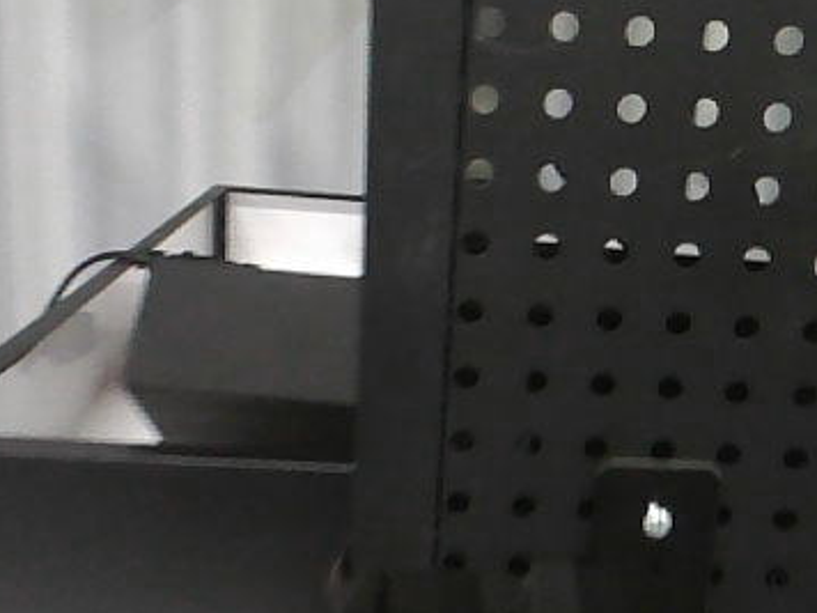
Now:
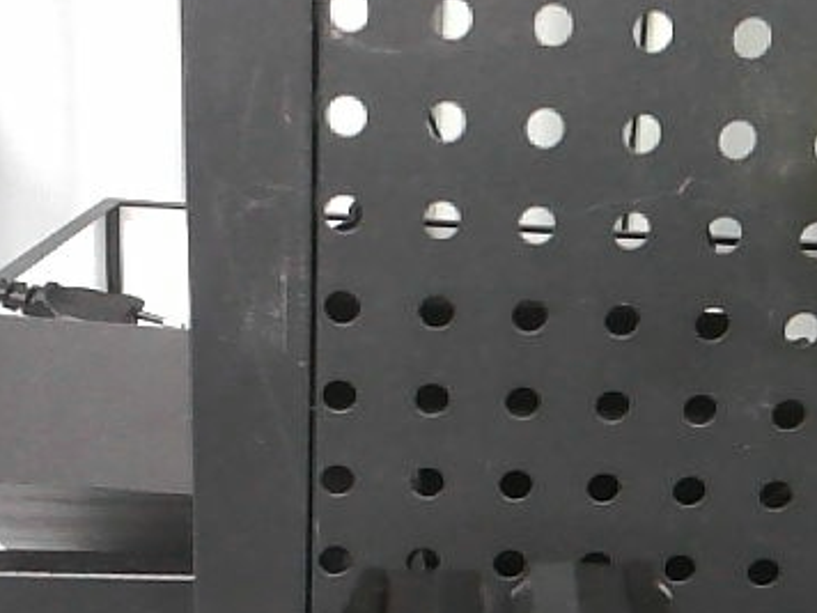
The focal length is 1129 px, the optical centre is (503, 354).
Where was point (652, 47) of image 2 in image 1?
[713, 47]
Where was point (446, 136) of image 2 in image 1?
[557, 114]
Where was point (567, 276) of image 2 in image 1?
[646, 221]
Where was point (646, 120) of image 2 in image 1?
[708, 102]
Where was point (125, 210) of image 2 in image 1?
[232, 195]
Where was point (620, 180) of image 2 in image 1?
[687, 148]
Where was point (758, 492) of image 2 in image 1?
[791, 394]
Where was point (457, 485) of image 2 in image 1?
[557, 384]
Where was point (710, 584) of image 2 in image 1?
[752, 467]
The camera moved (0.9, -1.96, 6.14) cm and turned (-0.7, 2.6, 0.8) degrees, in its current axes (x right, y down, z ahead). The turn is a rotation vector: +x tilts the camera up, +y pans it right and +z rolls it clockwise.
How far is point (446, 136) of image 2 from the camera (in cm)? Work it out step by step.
Same point in image 1: (557, 114)
Lens distortion: small
Corrected for the turn = (557, 114) rotated by (0.7, -2.6, -0.8) degrees = (502, 99)
Parallax in x = 502 − 446 = 56 px
Pixels from centre = 502 − 503 = -1 px
Depth = (focal length × move right − pixels from centre × move ahead) ÷ parallax = (1129 × 0.9 − (-1) × 6.14) ÷ 56 = (1016.1 − (-6.14)) ÷ 56 = 1022.24 ÷ 56 = 18.3 cm
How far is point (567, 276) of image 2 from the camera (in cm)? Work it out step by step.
Same point in image 1: (646, 221)
Lens distortion: small
Corrected for the turn = (646, 221) rotated by (0.7, -2.6, -0.8) degrees = (592, 206)
Parallax in y = 206 − 276 = -70 px
Pixels from centre = 206 − 354 = -148 px
Depth = (focal length × move down − pixels from centre × move ahead) ÷ parallax = (1129 × (-1.96) − (-148) × 6.14) ÷ (-70) = (-2212.84 − (-908.72)) ÷ (-70) = -1304.12 ÷ (-70) = 18.6 cm
